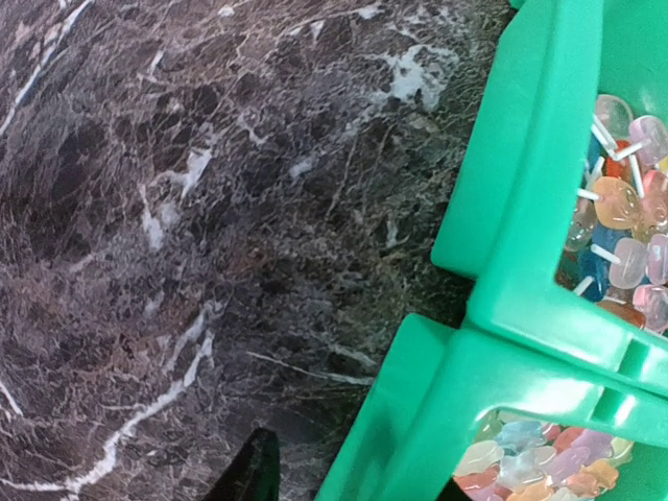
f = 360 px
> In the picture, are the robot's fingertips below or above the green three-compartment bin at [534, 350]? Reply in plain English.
The robot's fingertips appear below the green three-compartment bin at [534, 350] in the picture.
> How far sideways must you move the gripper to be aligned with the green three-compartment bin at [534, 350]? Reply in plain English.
0.030 m right, more or less.
